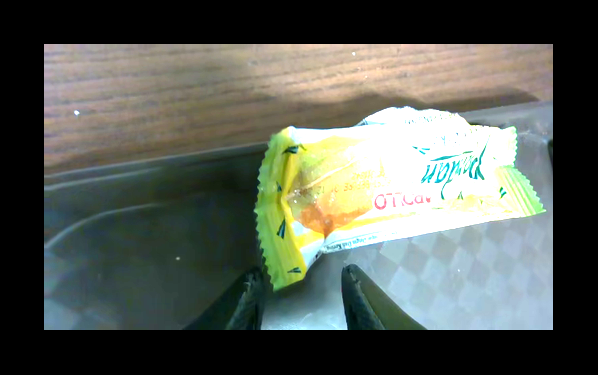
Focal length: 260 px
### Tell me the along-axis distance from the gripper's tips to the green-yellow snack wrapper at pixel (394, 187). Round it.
2 cm

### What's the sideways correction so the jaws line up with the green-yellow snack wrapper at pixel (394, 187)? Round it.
Right 4 cm

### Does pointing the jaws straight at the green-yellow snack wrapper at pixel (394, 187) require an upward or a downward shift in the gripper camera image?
Up

